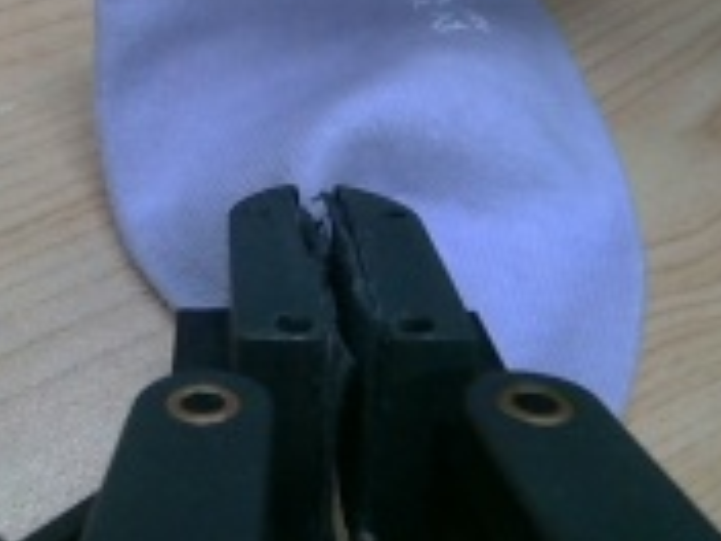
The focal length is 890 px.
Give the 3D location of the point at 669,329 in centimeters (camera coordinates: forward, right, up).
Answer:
(13.7, 4.4, -0.8)

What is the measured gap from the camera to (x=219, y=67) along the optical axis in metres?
0.124

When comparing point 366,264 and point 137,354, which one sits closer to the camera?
point 366,264

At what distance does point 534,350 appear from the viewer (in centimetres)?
10.3

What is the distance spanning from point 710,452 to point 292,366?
75mm

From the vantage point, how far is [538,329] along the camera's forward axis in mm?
104

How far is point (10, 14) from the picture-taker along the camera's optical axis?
0.133 m

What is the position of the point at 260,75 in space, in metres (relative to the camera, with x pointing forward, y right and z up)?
(0.125, -0.015, 0.028)

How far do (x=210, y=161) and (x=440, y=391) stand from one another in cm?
4.9

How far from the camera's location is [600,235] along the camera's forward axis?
0.374 feet

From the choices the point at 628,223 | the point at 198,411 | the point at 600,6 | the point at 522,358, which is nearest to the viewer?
the point at 198,411

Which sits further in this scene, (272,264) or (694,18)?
(694,18)

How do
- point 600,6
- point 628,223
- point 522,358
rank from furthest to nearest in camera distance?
1. point 600,6
2. point 628,223
3. point 522,358

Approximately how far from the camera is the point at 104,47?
0.127 m

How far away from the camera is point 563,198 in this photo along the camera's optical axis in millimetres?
114

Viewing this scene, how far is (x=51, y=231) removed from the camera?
118 millimetres

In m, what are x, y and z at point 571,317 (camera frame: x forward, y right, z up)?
(0.106, 0.023, -0.005)

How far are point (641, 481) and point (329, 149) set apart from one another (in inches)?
2.24

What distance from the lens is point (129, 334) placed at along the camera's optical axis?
0.115m

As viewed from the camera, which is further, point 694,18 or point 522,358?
point 694,18

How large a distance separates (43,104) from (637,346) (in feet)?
0.298

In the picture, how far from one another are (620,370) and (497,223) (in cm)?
2.2

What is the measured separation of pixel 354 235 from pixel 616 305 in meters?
0.038
